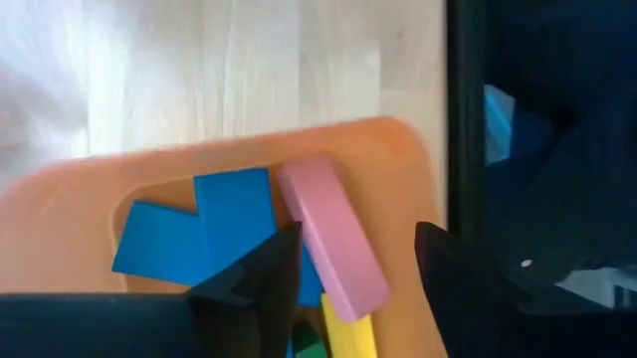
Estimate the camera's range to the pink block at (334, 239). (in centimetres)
It's 13.2 cm away.
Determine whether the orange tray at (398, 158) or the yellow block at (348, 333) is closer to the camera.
Going with the yellow block.
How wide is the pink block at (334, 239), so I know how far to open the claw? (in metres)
Somewhere near 0.025 m.
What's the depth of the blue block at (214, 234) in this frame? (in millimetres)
That's 119 mm.
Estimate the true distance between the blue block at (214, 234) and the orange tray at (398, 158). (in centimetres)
It comes to 10.4 cm.
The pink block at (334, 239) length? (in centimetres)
6.8 cm, roughly.
